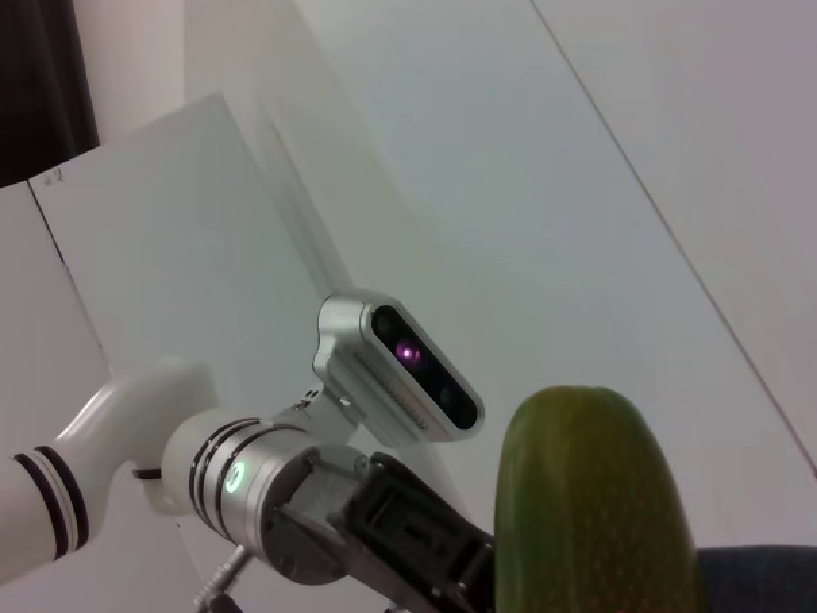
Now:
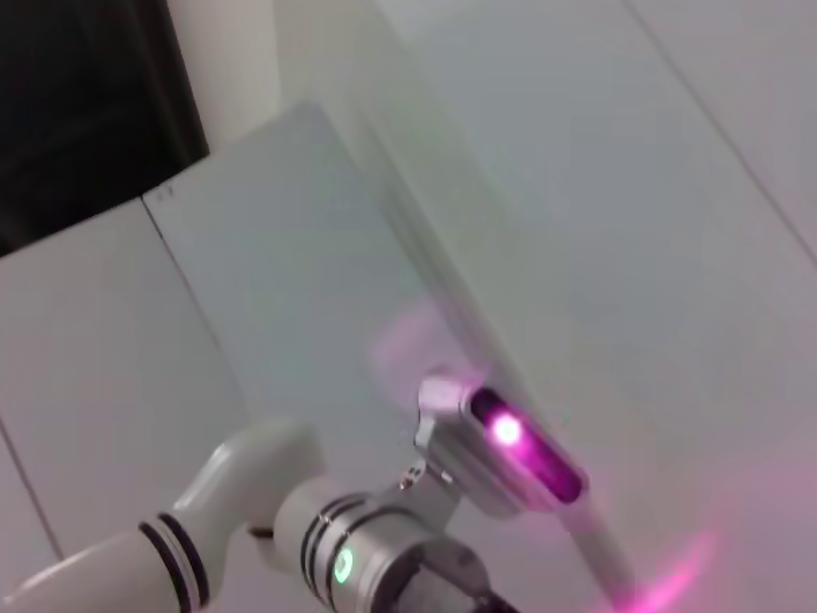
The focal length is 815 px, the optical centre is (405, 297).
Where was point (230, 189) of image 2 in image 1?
[123, 177]
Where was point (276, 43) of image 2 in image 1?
[183, 36]
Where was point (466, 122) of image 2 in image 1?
[372, 119]
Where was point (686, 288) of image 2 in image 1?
[569, 284]
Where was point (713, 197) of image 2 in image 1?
[599, 194]
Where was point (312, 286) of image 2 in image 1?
[203, 282]
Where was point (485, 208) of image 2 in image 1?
[384, 207]
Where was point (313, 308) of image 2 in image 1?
[202, 304]
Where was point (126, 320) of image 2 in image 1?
out of view
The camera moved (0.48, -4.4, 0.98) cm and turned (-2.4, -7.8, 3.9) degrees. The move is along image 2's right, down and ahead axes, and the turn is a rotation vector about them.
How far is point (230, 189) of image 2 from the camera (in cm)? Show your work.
Same point in image 1: (123, 177)
Lens distortion: small
Corrected for the turn = (123, 177) rotated by (2.4, 7.8, -3.9) degrees = (233, 162)
Parallax in y = 162 − 189 = -27 px
Pixels from centre = 162 − 297 = -135 px
Depth = (focal length × move down − pixels from centre × move ahead) ÷ parallax = (815 × (-4.4) − (-135) × 0.98) ÷ (-27) = (-3586 − (-132.3)) ÷ (-27) = -3453.7 ÷ (-27) = 127.9 cm
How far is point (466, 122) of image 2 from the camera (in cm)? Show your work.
Same point in image 1: (372, 119)
Lens distortion: small
Corrected for the turn = (372, 119) rotated by (2.4, 7.8, -3.9) degrees = (470, 81)
Parallax in y = 81 − 122 = -41 px
Pixels from centre = 81 − 297 = -216 px
Depth = (focal length × move down − pixels from centre × move ahead) ÷ parallax = (815 × (-4.4) − (-216) × 0.98) ÷ (-41) = (-3586 − (-211.68)) ÷ (-41) = -3374.32 ÷ (-41) = 82.3 cm
